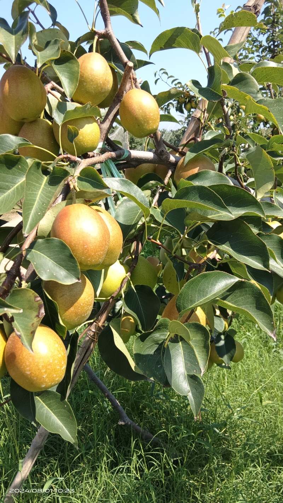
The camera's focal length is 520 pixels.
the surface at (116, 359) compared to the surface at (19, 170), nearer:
the surface at (19, 170)
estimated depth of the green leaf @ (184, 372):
25.7 inches
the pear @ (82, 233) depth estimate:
22.9 inches
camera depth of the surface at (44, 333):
22.9 inches
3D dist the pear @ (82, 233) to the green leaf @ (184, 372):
8.6 inches
